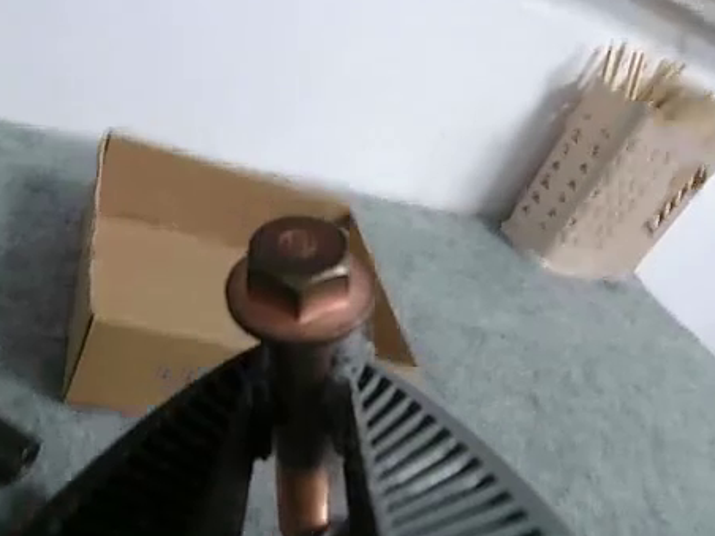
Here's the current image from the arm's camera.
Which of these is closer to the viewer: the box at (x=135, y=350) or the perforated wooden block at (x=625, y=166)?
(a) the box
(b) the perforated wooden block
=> a
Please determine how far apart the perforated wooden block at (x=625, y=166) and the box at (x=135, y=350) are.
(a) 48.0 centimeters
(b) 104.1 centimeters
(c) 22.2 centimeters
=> a
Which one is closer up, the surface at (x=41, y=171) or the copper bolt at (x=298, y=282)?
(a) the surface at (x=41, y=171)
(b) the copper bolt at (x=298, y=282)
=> b
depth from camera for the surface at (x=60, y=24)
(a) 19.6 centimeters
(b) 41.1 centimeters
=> b
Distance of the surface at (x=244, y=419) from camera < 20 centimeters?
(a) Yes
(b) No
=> a
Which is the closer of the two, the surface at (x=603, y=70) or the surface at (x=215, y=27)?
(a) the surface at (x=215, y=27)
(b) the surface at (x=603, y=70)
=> a
